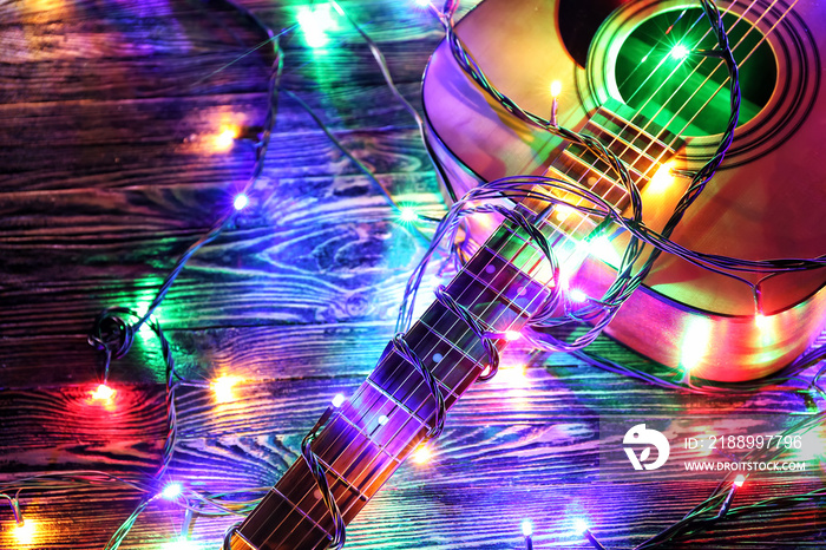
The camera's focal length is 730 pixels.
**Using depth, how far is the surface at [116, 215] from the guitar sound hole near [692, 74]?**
39.5 cm

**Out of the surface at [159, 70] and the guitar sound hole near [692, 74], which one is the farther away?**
the surface at [159, 70]

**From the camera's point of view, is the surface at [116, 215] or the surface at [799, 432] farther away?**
the surface at [116, 215]

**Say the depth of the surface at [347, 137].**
52.7 cm

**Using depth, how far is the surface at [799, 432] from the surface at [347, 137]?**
35.2 cm

